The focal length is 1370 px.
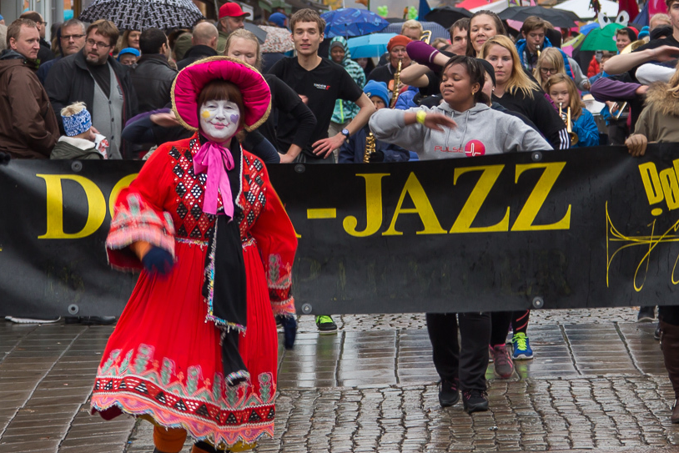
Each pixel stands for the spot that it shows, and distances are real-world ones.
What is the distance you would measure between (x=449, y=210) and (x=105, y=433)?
6.67ft

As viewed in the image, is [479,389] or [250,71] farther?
[479,389]

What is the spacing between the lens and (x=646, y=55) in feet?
25.0

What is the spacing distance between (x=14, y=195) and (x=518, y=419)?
2731 millimetres

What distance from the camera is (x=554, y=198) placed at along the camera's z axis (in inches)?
270

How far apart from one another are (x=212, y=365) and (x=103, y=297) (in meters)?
1.95

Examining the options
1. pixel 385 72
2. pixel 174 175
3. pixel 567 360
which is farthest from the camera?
pixel 385 72

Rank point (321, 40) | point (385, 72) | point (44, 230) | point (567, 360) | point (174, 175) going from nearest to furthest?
point (174, 175)
point (44, 230)
point (567, 360)
point (321, 40)
point (385, 72)

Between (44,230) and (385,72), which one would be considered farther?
(385,72)

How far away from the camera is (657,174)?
682 centimetres

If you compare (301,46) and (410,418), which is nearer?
(410,418)

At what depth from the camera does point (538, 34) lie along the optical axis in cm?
1291

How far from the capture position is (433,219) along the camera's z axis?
690 cm

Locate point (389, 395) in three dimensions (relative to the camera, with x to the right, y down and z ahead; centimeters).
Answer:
(27, 92, 749)

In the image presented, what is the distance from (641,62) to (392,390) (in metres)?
2.31

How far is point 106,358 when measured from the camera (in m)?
5.03

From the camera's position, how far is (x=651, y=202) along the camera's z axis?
6.85 m

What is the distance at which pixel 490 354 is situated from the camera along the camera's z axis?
317 inches

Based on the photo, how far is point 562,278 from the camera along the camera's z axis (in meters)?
6.88

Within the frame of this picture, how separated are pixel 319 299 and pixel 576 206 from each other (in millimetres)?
1377

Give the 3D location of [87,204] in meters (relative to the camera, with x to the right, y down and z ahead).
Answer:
(-1.25, -0.11, 6.81)

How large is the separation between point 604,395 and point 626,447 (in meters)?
1.14

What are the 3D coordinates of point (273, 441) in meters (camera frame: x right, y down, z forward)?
(-0.32, 1.03, 6.58)
